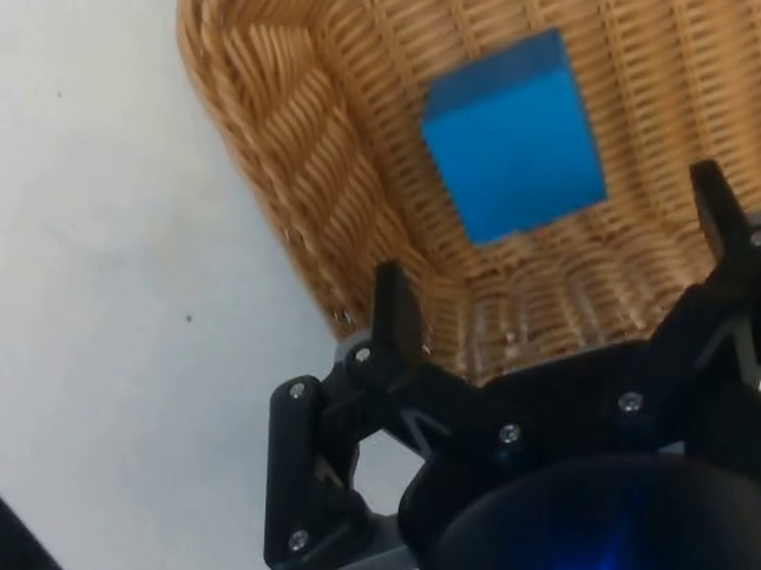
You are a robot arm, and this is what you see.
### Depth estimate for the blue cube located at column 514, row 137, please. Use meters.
Looks like 0.27 m.

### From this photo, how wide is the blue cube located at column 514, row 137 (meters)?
I'd estimate 0.05 m.

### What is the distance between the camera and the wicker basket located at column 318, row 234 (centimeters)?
Depth: 31 cm.

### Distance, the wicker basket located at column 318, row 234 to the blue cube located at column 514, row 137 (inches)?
About 3 in.

